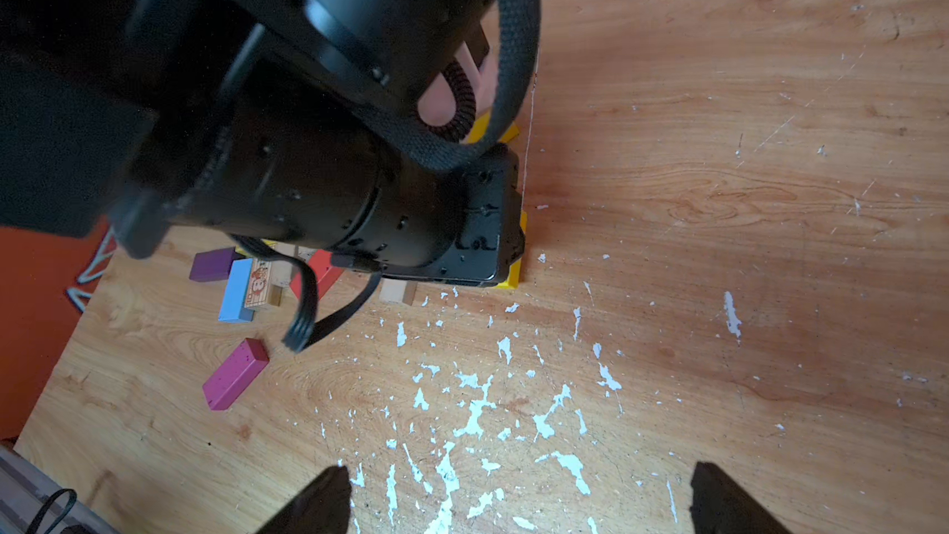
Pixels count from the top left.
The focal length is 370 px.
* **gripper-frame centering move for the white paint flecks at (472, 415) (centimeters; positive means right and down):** [-3.9, 12.9]
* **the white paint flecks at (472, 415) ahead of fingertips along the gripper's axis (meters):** 0.145
